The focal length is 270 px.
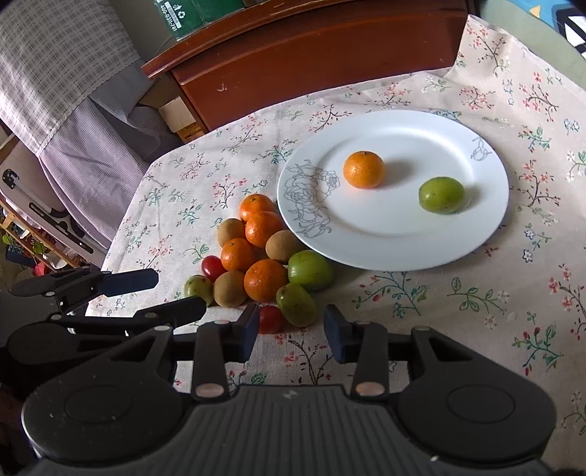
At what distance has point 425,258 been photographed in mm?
161

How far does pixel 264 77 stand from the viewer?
33.0 cm

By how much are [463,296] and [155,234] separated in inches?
13.08

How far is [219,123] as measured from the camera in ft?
1.303

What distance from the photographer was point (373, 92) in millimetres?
320

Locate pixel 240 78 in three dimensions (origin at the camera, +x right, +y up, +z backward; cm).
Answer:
(-6.9, 23.9, -33.1)

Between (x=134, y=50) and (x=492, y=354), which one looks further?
(x=134, y=50)

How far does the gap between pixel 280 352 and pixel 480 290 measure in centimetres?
14.4

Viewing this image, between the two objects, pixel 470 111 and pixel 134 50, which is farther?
pixel 134 50

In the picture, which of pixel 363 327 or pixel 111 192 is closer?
pixel 363 327

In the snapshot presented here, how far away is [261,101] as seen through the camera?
1.194 ft

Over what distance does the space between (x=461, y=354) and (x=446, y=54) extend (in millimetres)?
389

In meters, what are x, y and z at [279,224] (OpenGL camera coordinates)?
(-0.008, 0.018, -0.222)

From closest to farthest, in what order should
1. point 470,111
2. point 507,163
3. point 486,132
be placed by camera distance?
point 507,163
point 486,132
point 470,111

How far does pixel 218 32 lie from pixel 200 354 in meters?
0.360

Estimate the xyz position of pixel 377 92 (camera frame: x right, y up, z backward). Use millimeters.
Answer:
(120, 211, -317)

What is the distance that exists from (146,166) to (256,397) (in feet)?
2.015

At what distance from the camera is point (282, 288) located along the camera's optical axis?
0.177m

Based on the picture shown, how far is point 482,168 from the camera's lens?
7.24 inches

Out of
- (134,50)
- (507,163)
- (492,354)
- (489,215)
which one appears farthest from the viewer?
(134,50)

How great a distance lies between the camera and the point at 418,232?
183 mm

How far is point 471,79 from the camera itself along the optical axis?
0.830 feet

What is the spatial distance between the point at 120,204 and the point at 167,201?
339 mm
